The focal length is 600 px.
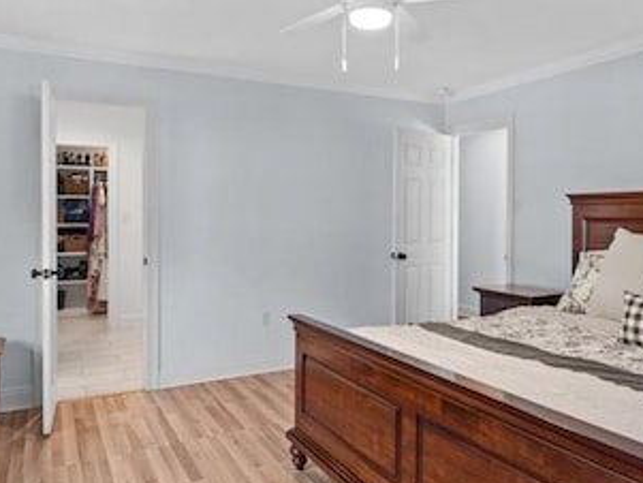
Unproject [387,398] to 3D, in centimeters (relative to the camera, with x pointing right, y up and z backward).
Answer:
(28, -62, -244)

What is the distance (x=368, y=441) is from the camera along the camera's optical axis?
2.57m

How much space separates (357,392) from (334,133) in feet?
9.92

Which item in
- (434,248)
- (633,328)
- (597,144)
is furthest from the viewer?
(434,248)

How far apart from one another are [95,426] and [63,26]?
251 cm

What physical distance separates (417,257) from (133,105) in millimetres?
2894

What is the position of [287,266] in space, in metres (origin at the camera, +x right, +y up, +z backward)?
(-0.27, -0.19, -5.09)

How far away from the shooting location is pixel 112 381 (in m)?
4.86

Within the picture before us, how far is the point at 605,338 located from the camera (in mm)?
2933

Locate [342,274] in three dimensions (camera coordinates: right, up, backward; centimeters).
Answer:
(21, -28, -535)

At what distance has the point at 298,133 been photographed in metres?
5.06

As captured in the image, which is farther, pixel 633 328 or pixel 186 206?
pixel 186 206

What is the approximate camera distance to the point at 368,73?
16.0 ft

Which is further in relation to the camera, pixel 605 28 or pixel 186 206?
pixel 186 206

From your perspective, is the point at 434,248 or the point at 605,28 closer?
the point at 605,28

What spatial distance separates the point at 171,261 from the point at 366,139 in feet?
6.58

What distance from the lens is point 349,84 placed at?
5171 mm

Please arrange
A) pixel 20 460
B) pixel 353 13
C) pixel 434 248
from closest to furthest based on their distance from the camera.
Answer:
pixel 353 13 → pixel 20 460 → pixel 434 248

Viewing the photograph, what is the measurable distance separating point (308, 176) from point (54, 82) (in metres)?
2.04

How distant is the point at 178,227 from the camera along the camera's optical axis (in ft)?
15.2

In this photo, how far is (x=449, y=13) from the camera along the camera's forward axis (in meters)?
3.38

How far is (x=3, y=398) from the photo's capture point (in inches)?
166

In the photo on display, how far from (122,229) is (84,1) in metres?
4.42
